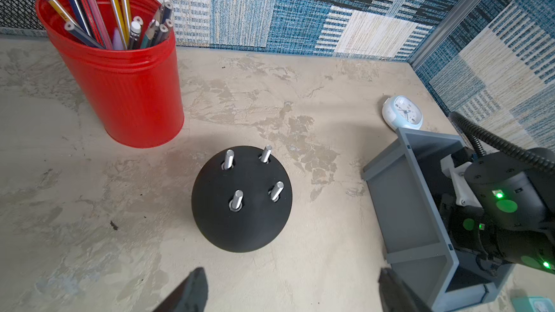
Input: Turned upside down by a half turn, would the image show the tall red cylindrical cup near [128, 82] in its left half?
Output: No
Input: Which side of the gripper, from the camera's view, would an incorrect description put the tall red cylindrical cup near [128, 82] on, left or right?
Output: Right
Input: Suppose the grey bin near [404, 177] gets bumped leftward in the photo. Does that move it toward the centre?
Output: Yes
